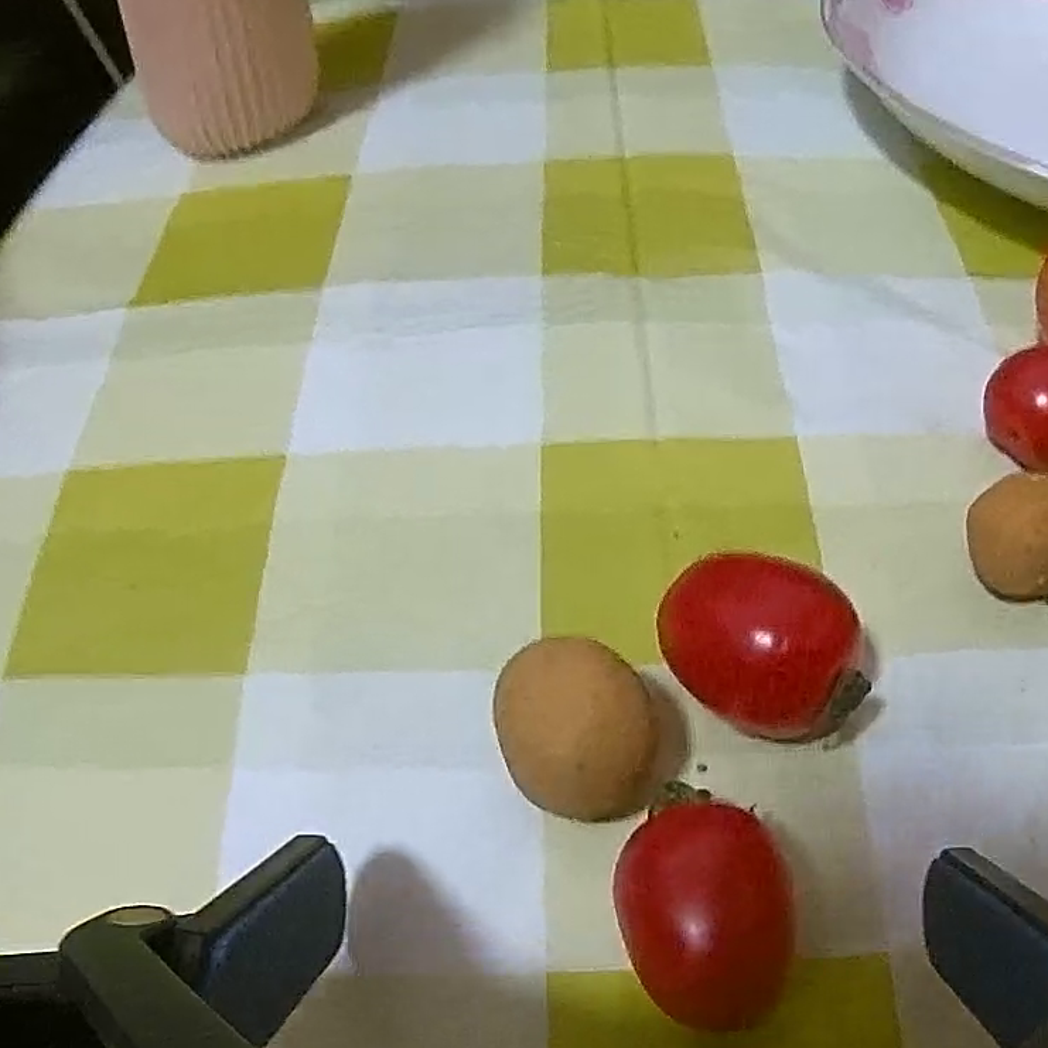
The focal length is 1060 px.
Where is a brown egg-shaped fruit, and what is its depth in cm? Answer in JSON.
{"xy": [574, 726], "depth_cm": 16.4}
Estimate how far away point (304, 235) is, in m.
0.27
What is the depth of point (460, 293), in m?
0.26
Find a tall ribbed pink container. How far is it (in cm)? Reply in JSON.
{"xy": [221, 4], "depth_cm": 24.9}
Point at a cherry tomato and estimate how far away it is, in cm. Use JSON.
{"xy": [755, 637], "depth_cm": 17.3}
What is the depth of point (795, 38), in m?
0.33
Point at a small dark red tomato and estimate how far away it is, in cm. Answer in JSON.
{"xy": [1047, 393], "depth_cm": 21.3}
